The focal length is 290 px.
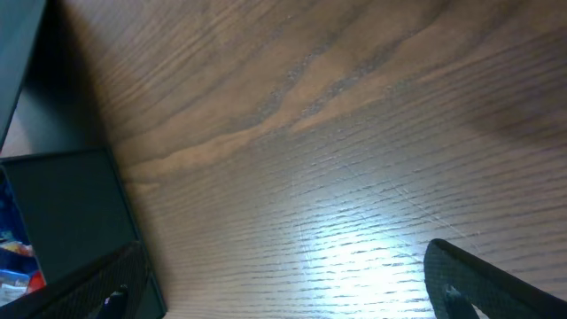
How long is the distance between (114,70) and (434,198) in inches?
10.57

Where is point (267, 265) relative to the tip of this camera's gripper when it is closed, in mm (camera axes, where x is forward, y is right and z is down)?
(113, -10, 43)

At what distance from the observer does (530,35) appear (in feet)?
0.376

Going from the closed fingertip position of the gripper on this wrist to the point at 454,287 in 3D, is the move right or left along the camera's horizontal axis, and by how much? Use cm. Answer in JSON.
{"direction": "right", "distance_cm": 4.5}

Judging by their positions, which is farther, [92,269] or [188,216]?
[188,216]

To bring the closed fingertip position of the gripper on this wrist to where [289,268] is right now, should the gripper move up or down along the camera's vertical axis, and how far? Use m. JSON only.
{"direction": "down", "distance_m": 0.041}

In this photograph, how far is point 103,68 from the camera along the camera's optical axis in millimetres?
262

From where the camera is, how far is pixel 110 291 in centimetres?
7.9

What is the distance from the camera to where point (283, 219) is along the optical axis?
0.193m

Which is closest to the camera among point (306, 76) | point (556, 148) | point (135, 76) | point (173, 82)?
point (556, 148)

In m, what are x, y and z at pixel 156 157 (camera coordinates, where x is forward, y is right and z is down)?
(0.247, -0.107, -0.001)

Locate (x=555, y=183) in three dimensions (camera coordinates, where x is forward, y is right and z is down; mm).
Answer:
(119, 115, 11)

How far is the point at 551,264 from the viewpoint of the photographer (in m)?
0.125

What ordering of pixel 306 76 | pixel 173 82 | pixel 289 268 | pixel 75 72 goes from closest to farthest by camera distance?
pixel 306 76
pixel 289 268
pixel 173 82
pixel 75 72

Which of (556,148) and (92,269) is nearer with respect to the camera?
(92,269)

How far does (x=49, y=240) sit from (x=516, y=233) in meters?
0.302

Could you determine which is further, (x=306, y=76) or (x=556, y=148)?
(x=306, y=76)

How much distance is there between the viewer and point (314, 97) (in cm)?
16.5

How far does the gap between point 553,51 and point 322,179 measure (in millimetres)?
116

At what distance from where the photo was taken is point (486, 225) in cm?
13.5

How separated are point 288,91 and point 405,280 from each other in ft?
0.416

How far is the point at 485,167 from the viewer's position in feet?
0.428

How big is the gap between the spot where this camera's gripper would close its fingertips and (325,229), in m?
0.088

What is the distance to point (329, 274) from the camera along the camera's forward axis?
183 mm

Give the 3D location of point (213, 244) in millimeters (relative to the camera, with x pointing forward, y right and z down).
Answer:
(232, -54, 69)
